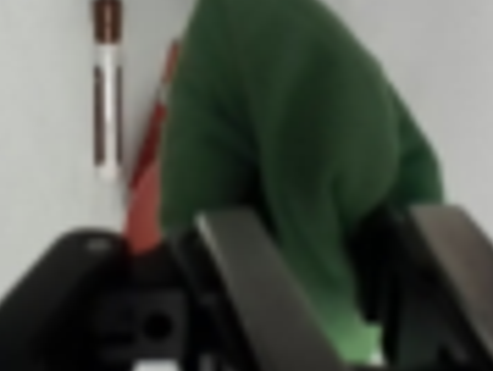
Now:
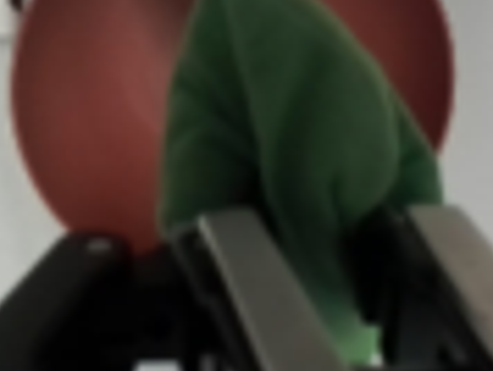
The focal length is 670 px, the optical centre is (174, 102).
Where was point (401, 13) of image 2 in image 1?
hidden
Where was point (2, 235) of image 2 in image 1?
hidden
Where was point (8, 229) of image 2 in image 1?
hidden
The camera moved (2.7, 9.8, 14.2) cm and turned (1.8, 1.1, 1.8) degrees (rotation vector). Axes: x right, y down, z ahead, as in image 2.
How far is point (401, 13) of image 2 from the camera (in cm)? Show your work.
Same point in image 1: hidden, so can't triangulate
Depth: about 27.4 cm
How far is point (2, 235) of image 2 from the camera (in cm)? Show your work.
Same point in image 1: hidden, so can't triangulate
Depth: about 34.7 cm
